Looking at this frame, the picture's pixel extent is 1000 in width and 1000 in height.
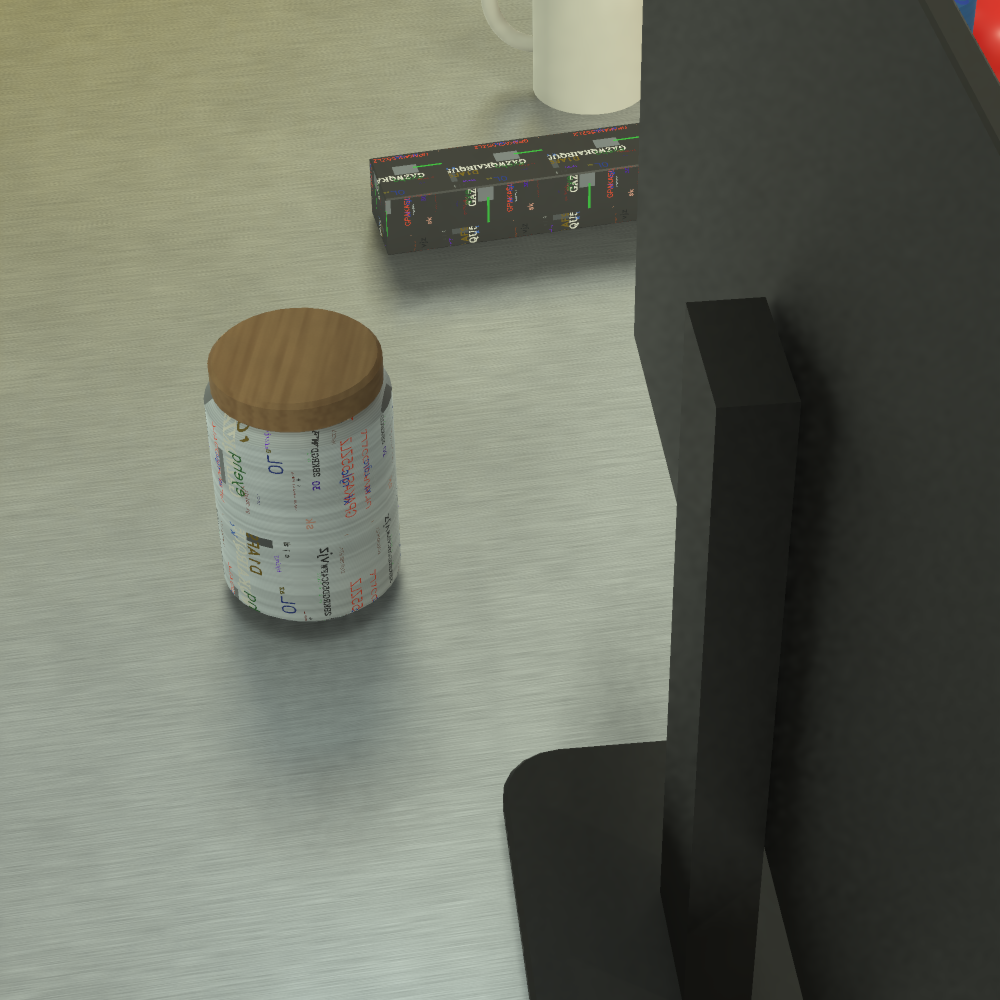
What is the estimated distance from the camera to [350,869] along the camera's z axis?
91.0 cm

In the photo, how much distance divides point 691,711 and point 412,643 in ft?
0.867

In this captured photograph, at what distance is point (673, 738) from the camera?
2.677 ft

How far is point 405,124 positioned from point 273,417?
1.492ft

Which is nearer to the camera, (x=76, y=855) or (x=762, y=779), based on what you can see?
(x=762, y=779)

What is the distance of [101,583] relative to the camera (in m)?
1.046

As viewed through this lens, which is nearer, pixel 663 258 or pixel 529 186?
pixel 663 258

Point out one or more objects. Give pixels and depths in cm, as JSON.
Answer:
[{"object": "box", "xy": [506, 188], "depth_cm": 124.4}]

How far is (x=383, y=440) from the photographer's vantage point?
0.983 m

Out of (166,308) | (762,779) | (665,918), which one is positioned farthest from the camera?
(166,308)

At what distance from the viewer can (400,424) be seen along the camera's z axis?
3.725 feet

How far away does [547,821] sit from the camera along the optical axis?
915mm

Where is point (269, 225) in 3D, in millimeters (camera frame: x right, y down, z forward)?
(-127, -151, 1279)

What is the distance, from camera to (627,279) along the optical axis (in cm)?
123.2

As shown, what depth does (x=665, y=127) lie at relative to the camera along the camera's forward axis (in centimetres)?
90.5

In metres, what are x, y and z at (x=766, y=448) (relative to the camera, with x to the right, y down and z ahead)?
(0.079, -0.015, 0.685)

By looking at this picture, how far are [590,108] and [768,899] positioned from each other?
619 mm

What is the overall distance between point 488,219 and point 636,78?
0.570 ft
